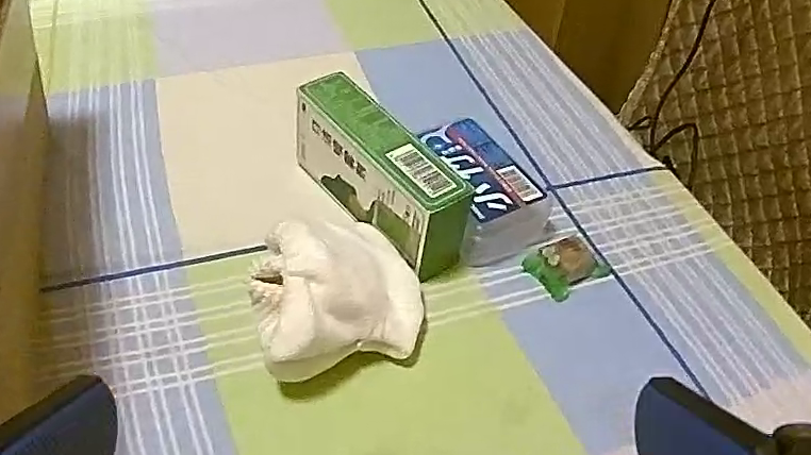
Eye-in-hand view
What is the distance between the blue packet @ (495, 198) and the checkered table @ (229, 27), measured point to point?
Answer:
273 millimeters
Give me the direct distance from the small green snack packet @ (566, 262) to the green box @ (380, 171).
Answer:
110 millimeters
How wide do my fingers need to spread to hold the crumpled white cloth @ (338, 296)?
Answer:
83 millimeters
Let me know the depth of the small green snack packet @ (566, 262).
Answer:
413 millimeters
